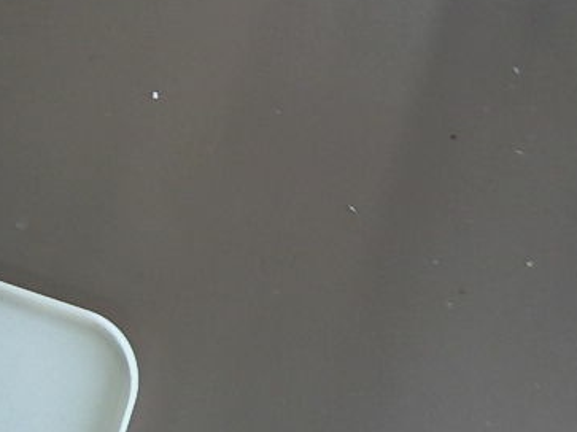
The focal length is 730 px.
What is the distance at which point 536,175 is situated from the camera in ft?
1.13

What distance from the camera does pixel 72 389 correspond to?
0.36 m

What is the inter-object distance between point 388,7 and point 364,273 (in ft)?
0.43

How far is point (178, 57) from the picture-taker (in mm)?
372

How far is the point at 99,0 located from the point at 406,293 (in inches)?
8.55

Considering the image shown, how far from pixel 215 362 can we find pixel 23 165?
142 mm

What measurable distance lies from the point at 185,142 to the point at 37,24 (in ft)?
0.34

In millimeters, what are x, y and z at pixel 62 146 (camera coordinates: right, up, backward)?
(-116, 36, -375)

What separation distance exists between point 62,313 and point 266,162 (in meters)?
0.13

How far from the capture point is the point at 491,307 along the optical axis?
34.2 cm

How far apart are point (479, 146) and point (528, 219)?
0.04 m

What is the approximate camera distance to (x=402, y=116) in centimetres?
35.6

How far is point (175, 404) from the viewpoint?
35.5cm

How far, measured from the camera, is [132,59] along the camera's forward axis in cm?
37.5

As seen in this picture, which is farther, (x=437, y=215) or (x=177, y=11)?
(x=177, y=11)

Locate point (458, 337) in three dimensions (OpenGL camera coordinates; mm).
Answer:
(78, -56, -343)

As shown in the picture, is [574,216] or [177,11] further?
[177,11]

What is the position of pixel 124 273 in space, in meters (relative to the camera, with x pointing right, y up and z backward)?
(-0.081, -0.029, -0.364)

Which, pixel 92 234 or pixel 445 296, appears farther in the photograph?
pixel 92 234

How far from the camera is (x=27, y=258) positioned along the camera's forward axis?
37.1cm

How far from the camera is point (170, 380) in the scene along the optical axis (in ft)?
1.17
